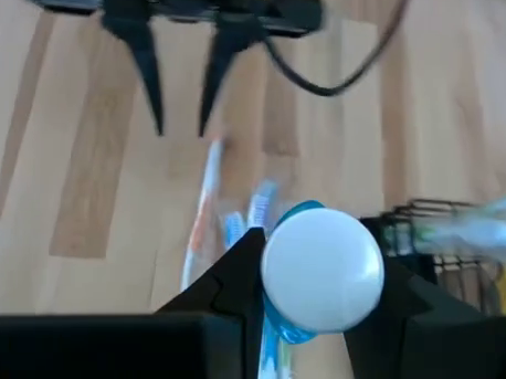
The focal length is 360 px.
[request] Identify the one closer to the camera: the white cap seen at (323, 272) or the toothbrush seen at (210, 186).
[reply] white cap
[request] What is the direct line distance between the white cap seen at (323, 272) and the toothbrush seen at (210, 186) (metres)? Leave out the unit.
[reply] 0.283
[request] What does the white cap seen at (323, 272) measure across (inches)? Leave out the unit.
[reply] 0.9
